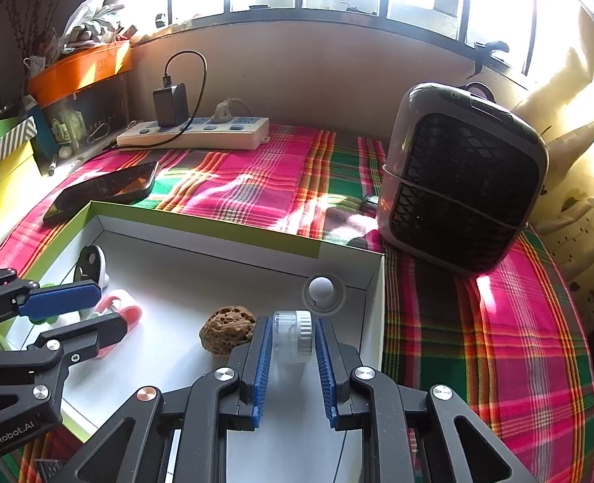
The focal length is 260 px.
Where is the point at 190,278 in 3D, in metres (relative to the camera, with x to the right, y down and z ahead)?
(-0.072, 0.024, 0.163)

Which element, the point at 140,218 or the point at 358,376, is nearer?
the point at 358,376

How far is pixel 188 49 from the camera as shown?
0.375 meters

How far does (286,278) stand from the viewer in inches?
6.60

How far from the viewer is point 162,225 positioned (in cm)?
16.8

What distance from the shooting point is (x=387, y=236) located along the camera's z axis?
0.190m

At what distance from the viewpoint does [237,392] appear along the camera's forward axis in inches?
2.79

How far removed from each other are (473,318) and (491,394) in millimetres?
61

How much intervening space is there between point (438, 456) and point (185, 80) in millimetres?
605

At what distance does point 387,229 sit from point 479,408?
146mm

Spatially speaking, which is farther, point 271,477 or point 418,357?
point 418,357

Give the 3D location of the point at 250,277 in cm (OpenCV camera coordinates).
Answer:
(-3.1, 2.3, 16.7)

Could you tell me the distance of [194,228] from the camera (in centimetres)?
16.3

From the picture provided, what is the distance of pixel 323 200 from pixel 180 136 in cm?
23.4

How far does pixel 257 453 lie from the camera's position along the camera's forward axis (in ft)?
0.297

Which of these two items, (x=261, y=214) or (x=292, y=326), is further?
(x=261, y=214)

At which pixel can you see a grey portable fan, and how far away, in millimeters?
(460, 181), 136 millimeters

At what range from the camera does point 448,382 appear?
0.120 metres

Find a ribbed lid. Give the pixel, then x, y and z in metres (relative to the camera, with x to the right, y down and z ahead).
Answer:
[305,334], at (0.004, 0.043, 0.114)
